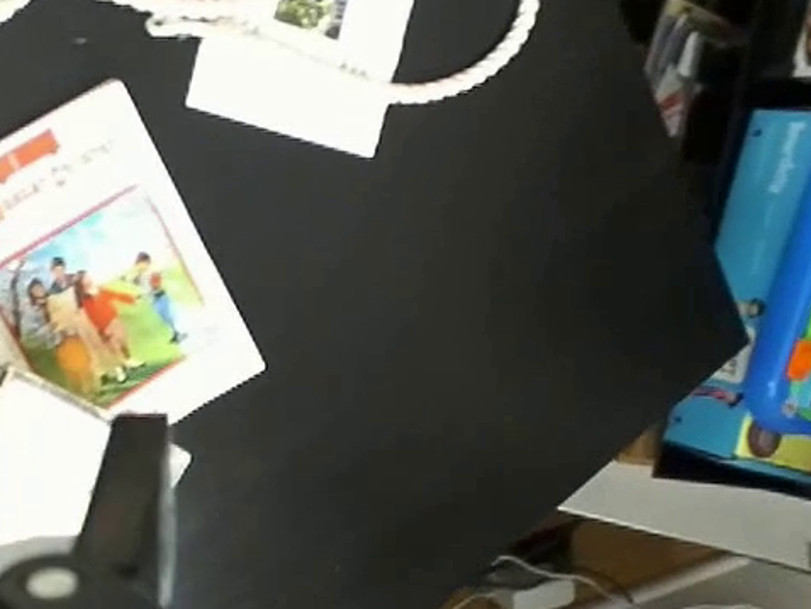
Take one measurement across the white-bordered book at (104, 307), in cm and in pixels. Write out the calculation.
Physical span ≈ 18.3 cm
Edge pixels: (8, 137), (165, 415)
Span in pixels = √((165 − 8)² + (415 − 137)²) = 319 px
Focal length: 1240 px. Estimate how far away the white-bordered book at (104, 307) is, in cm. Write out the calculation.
Depth = focal length × physical span / span in pixels = 1240 × 18.3 / 319 = 71.1 cm
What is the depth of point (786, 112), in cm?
106.4
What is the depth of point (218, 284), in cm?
73.5
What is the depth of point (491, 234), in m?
0.825
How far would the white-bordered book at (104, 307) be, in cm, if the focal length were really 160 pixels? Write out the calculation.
Depth = focal length × physical span / span in pixels = 160 × 18.3 / 319 = 9.2 cm
